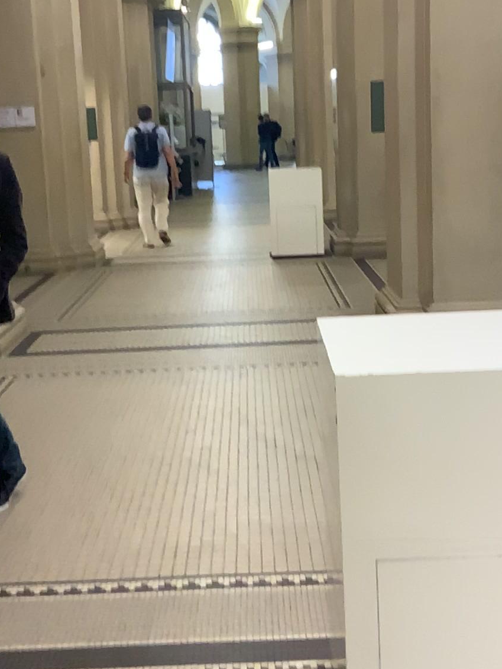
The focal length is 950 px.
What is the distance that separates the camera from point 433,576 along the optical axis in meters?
2.15

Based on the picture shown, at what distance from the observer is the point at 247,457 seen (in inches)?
171

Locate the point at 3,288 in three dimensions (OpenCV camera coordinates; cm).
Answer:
(-92, -17, 351)

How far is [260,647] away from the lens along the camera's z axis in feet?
9.43

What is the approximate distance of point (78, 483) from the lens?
4.12 metres

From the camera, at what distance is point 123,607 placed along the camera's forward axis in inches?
123

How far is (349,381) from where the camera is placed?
208 centimetres

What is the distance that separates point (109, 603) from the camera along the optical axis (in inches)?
124

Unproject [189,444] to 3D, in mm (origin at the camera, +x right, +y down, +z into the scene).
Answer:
(-292, 514, 4546)

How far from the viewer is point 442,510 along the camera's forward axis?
211 cm

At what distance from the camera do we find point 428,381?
2.04 m
